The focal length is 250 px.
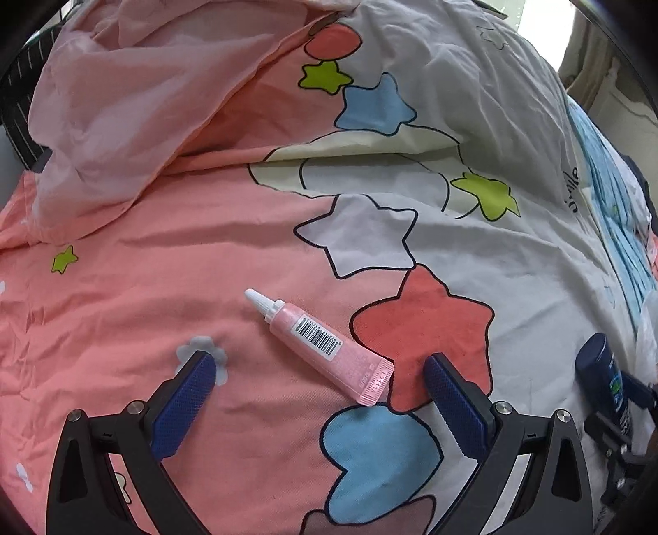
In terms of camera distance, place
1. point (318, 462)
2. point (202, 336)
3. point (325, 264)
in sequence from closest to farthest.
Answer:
1. point (318, 462)
2. point (202, 336)
3. point (325, 264)

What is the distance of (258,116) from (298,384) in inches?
6.83

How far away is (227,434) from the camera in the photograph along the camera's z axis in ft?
0.29

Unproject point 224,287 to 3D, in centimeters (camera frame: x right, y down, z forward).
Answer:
(-4.7, 0.2, 12.0)

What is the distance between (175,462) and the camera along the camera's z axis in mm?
80

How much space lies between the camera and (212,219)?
0.446ft

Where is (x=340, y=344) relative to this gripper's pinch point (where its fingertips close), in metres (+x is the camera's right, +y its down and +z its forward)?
(0.009, -0.008, -0.024)

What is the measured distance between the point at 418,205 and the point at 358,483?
15.5cm

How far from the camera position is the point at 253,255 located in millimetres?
129

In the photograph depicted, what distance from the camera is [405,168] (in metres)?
0.16

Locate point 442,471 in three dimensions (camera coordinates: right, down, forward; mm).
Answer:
(58, 89, 85)

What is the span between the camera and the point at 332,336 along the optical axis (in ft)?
0.35

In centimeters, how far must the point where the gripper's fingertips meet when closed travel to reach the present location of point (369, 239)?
6.5

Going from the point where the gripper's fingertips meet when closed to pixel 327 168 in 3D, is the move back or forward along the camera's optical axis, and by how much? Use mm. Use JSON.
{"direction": "forward", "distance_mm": 30}

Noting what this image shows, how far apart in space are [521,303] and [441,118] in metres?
0.15

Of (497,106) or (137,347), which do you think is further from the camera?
(497,106)

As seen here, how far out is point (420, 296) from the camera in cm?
12.4

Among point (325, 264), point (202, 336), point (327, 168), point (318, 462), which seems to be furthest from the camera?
point (327, 168)

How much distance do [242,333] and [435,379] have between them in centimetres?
8.8

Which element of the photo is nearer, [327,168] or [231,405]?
[231,405]

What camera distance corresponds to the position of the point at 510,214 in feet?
0.50

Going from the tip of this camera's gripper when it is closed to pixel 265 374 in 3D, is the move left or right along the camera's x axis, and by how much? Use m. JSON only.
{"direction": "left", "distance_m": 0.023}

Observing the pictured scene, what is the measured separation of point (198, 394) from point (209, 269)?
0.209ft

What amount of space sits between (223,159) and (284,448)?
7.07 inches

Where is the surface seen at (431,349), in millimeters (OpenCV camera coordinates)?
(54, 33, 112)

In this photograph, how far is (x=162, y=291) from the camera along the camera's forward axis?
11.6 centimetres

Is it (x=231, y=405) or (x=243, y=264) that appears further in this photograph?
(x=243, y=264)
